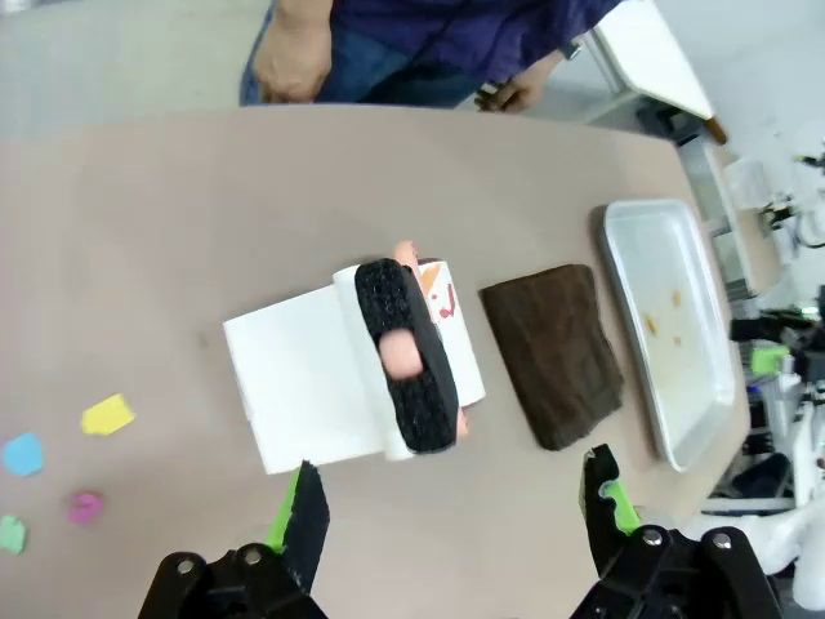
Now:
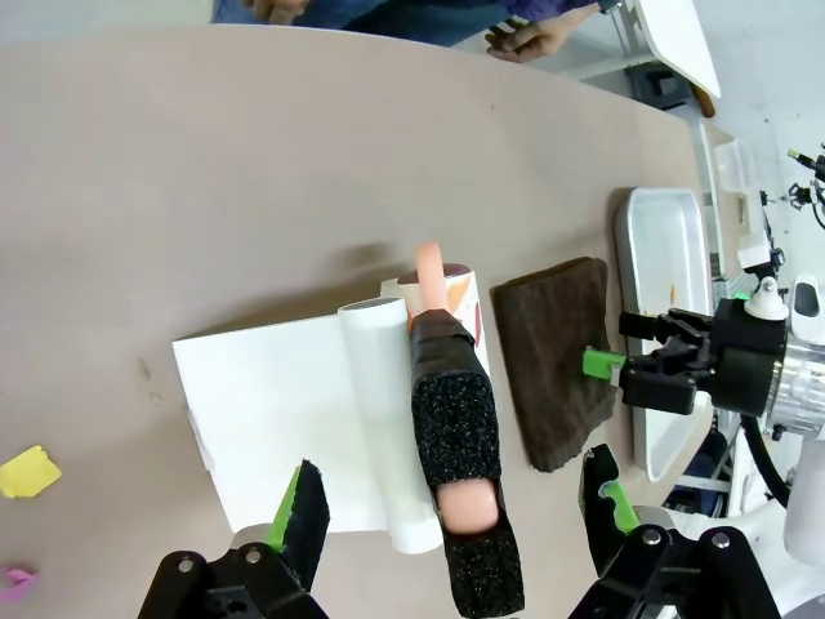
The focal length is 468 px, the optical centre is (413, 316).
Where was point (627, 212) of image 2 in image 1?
[605, 223]
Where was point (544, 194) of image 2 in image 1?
[521, 212]
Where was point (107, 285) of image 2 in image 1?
[176, 282]
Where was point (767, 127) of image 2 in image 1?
[778, 141]
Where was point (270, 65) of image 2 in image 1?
[284, 130]
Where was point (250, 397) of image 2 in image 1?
[280, 355]
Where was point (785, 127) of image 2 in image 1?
[794, 137]
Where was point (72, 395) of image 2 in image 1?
[147, 358]
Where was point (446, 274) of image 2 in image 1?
[421, 262]
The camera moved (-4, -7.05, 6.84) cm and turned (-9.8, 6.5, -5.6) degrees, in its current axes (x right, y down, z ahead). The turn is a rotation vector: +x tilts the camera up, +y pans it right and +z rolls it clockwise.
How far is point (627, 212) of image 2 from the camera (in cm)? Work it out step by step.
In image 1: (605, 223)
Lens distortion: too large to triangulate
Depth by eye ≈ 45.2 cm
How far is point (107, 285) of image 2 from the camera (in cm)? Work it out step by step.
In image 1: (176, 282)
Lens distortion: too large to triangulate
Depth by eye ≈ 18.4 cm
